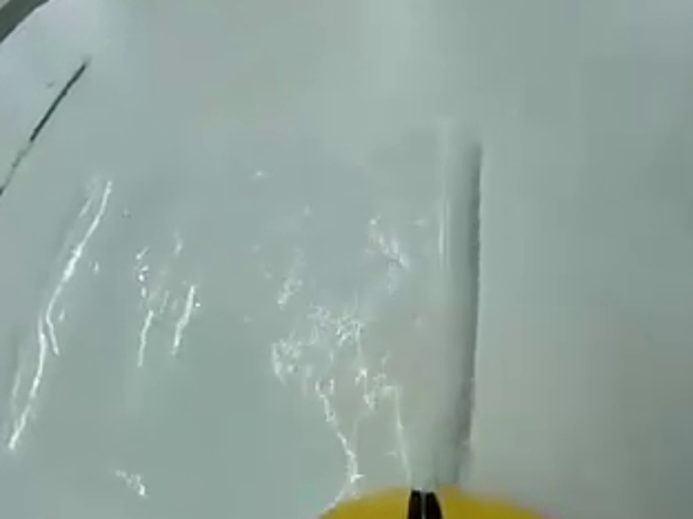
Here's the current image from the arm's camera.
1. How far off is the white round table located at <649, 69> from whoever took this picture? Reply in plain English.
Somewhere near 20.3 cm.
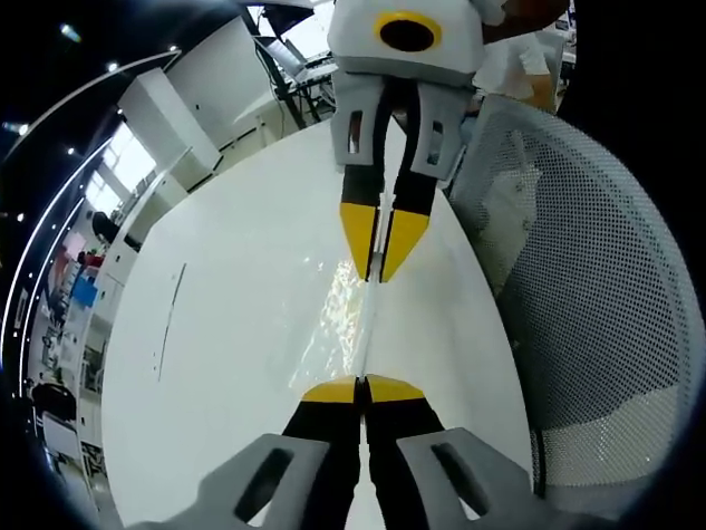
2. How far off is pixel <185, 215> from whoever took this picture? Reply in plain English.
Somewhere near 69.9 cm.
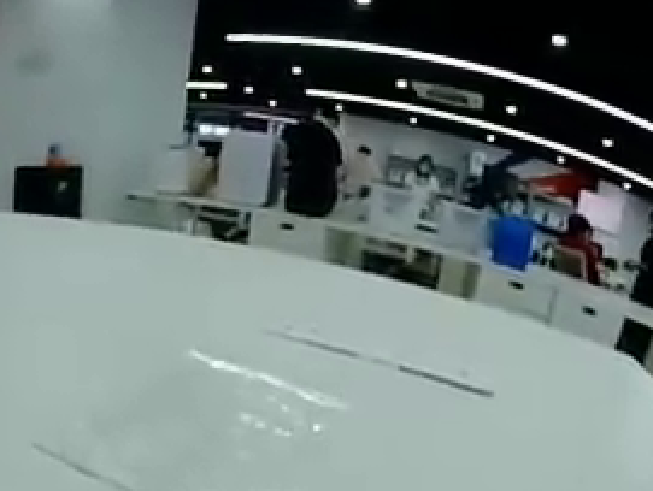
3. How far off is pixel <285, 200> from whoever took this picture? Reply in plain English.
Somewhere near 245.8 cm.
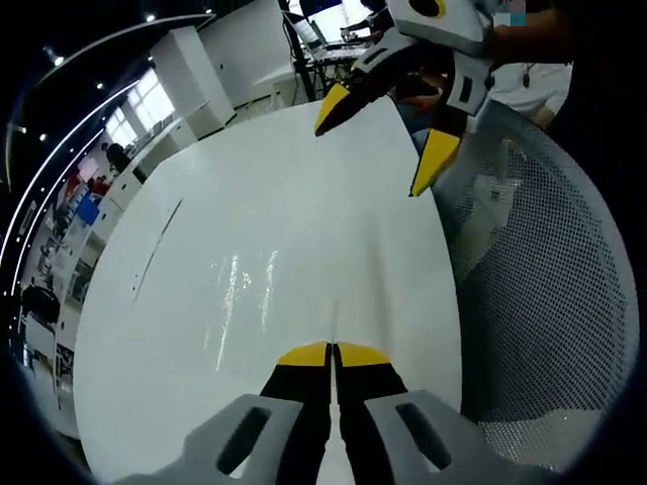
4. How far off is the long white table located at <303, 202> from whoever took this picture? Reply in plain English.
Somewhere near 33.7 cm.
